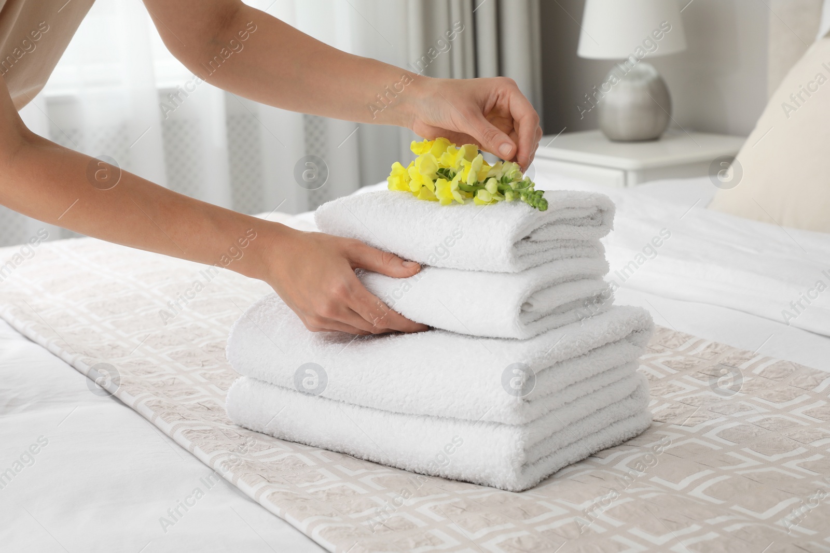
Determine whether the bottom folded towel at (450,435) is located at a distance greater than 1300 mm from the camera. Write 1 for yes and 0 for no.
0
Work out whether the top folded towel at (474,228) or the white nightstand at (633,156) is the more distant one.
The white nightstand is further.
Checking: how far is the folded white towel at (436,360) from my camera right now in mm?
The folded white towel at (436,360) sits about 1065 mm away.
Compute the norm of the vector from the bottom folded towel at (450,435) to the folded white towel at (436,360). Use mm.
Straight line: 65 mm.
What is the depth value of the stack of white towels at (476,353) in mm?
The depth is 1051 mm.
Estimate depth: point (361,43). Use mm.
Maybe 3318 mm.
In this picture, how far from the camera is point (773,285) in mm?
It's about 1462 mm away.
